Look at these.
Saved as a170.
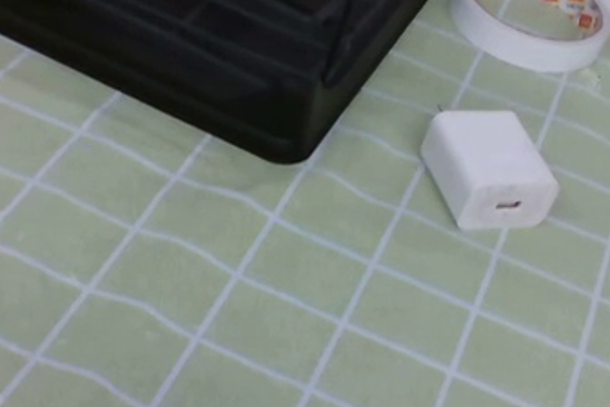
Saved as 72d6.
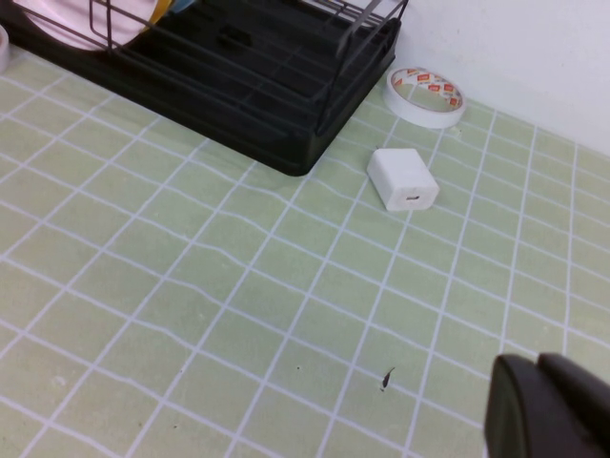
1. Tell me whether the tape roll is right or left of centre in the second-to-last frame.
Right
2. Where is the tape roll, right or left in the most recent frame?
Right
